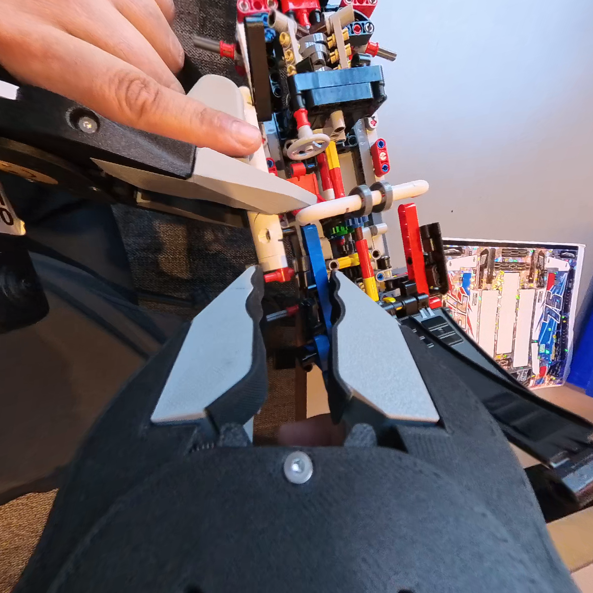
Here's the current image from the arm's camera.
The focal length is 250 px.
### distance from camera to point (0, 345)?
The estimated depth of point (0, 345) from the camera is 22 centimeters.

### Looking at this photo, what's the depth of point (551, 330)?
The camera is separated from point (551, 330) by 27 centimeters.

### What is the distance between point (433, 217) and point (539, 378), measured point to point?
Measured in 3D, the distance from point (433, 217) to point (539, 378) is 23 centimeters.

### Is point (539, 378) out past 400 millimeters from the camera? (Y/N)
N.

